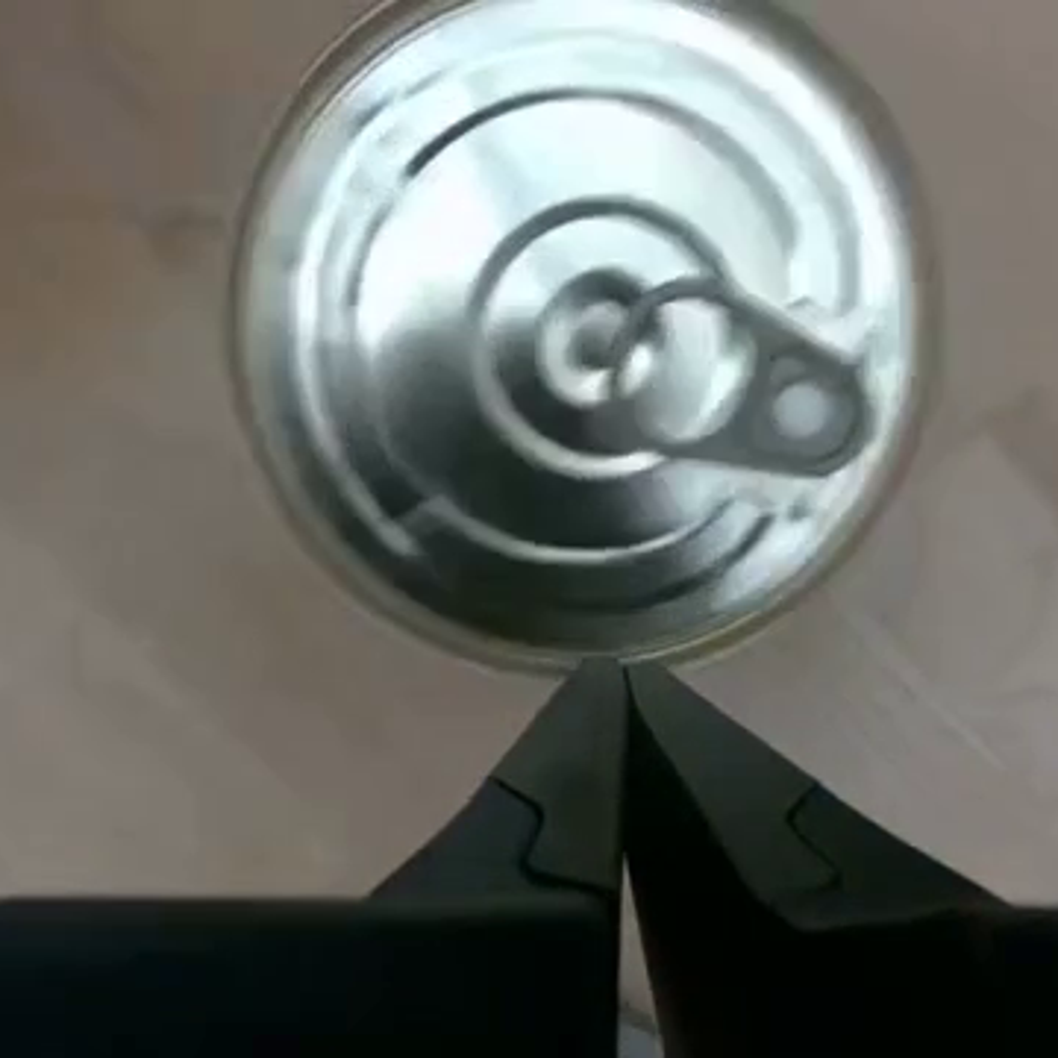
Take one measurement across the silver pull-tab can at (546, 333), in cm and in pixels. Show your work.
Physical span ≈ 11.5 cm
Edges: (233, 333), (930, 333)
Apparent span = 930 − 233 = 697 px
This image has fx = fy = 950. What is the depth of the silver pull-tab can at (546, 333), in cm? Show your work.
Distance = focal length × physical span / apparent span = 950 × 11.5 / 697 = 15.7 cm
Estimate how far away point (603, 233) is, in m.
0.152
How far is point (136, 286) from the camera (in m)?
0.152
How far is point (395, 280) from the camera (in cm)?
15.2
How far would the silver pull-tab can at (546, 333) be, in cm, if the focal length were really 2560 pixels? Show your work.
Distance = focal length × physical span / apparent span = 2560 × 11.5 / 697 = 42.2 cm
